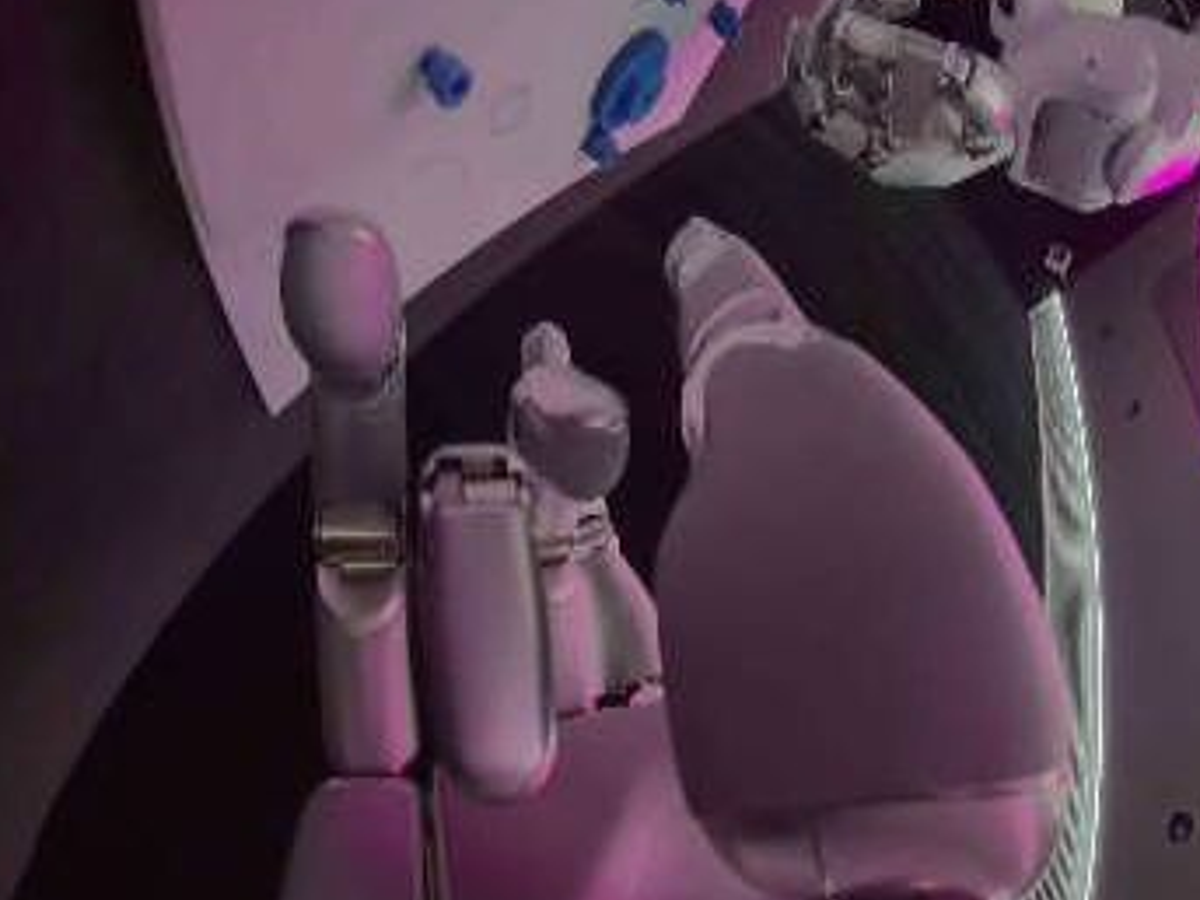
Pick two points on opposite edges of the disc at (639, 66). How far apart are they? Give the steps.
Actual size: about 5.2 cm
Endpoints: (611, 124), (656, 33)
Size in pixels = sqrt((656 - 611)^2 + (124 - 33)^2) = 102 px
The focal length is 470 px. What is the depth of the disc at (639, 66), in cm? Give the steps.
Depth = focal length * actual size / size in pixels = 470 * 5.2 / 102 = 24.0 cm
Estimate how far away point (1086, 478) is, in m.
1.52
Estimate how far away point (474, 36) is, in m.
0.13
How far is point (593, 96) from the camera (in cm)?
25.0
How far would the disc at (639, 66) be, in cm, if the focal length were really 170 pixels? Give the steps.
Depth = focal length * actual size / size in pixels = 170 * 5.2 / 102 = 8.7 cm
